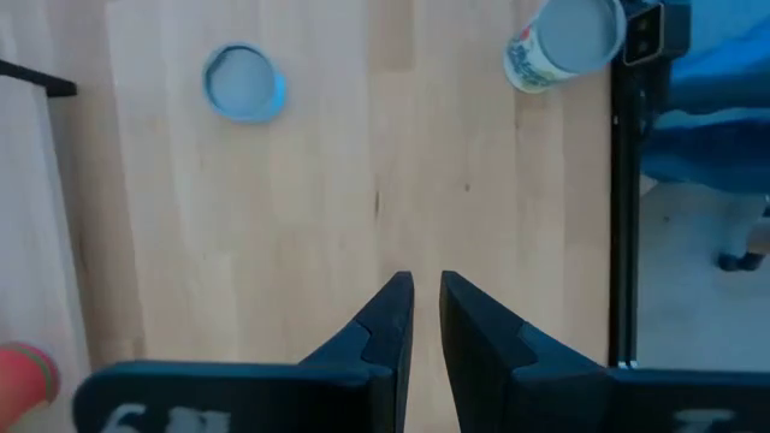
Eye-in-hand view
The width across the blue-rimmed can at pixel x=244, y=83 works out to seven centimetres.
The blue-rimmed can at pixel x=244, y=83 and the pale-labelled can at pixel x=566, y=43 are twenty-seven centimetres apart.
